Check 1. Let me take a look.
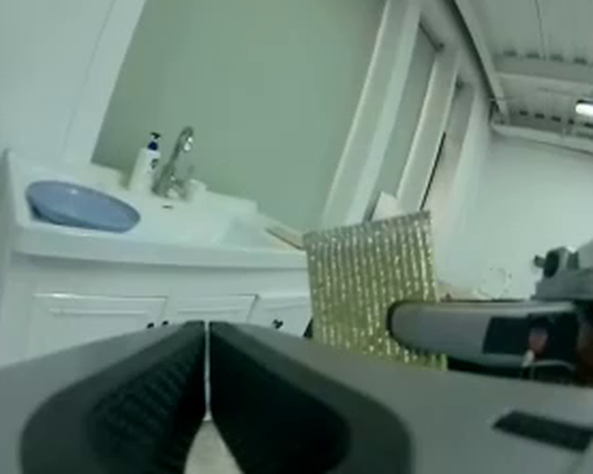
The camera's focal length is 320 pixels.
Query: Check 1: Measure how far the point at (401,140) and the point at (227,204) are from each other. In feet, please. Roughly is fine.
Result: 6
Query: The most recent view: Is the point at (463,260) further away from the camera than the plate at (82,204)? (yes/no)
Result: yes
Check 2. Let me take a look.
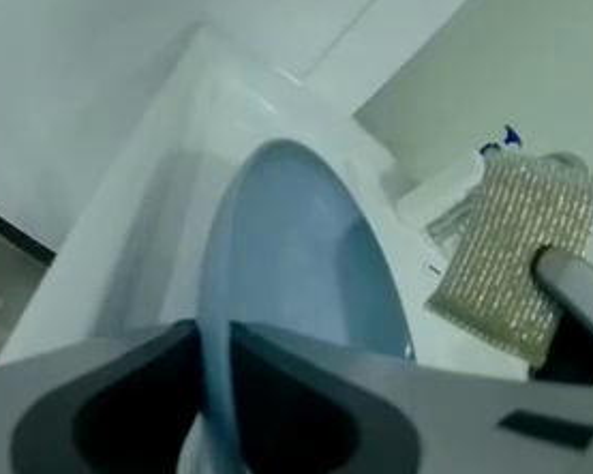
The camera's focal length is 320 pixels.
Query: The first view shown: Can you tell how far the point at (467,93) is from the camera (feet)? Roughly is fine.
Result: 11
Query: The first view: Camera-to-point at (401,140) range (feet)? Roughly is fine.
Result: 9
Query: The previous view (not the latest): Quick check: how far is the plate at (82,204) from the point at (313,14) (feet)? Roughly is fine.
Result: 5
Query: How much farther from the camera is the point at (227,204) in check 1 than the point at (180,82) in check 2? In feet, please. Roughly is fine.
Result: 3
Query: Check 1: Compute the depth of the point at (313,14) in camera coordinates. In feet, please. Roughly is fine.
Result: 5
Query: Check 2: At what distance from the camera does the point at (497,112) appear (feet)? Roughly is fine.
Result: 2
